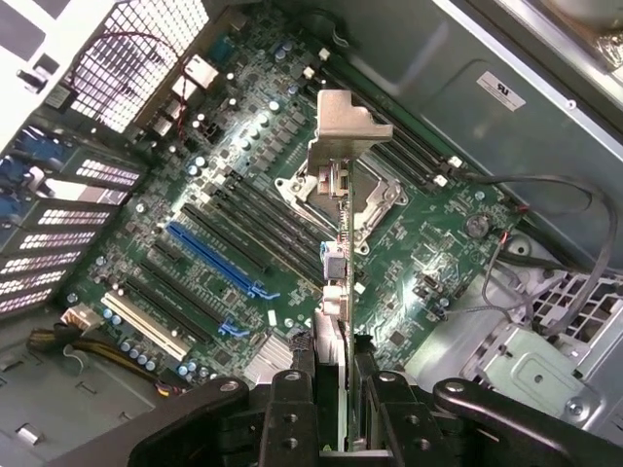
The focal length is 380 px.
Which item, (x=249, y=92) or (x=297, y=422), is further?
(x=249, y=92)

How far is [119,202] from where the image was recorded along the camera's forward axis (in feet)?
1.061

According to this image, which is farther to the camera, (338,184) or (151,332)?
(151,332)

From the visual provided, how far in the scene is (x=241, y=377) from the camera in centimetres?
34.1

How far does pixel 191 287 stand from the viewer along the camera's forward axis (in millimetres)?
337

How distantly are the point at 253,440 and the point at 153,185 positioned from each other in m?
0.283

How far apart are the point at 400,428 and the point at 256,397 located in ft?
0.141

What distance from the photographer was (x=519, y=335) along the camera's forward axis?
26.5 centimetres

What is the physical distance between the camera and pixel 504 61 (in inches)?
7.53

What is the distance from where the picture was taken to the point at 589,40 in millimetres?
368

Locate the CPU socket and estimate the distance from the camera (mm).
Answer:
(382, 199), 336 mm

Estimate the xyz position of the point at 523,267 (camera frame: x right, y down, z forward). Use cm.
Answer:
(20.2, 2.7, 36.2)

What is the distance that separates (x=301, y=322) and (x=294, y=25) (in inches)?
10.24

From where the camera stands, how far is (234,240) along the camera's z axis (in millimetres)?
333

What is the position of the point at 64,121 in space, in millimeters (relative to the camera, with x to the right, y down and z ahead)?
(-146, -70, 225)

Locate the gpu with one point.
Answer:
(336, 282)

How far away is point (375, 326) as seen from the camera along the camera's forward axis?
34.4cm

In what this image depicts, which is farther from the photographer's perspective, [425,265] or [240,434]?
[425,265]

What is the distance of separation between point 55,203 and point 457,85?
275 millimetres
